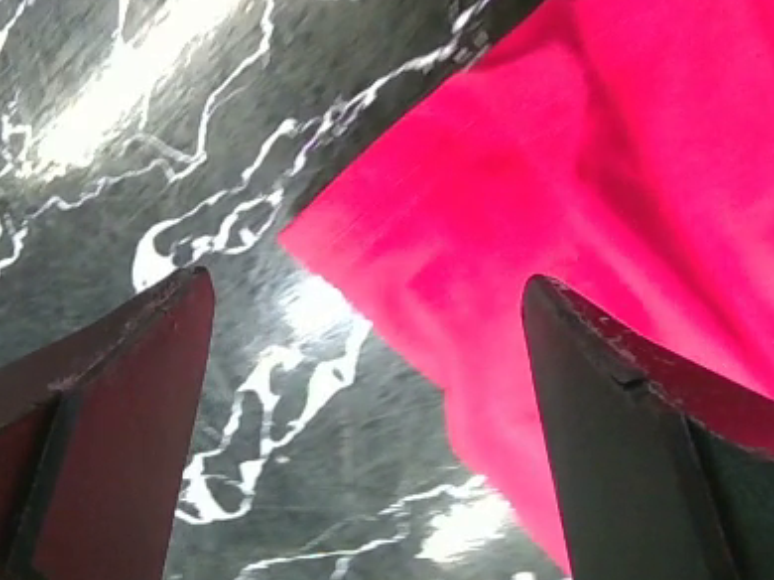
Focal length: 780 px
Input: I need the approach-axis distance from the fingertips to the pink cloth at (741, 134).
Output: 6.7 centimetres
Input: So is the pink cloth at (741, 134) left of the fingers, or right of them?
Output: right
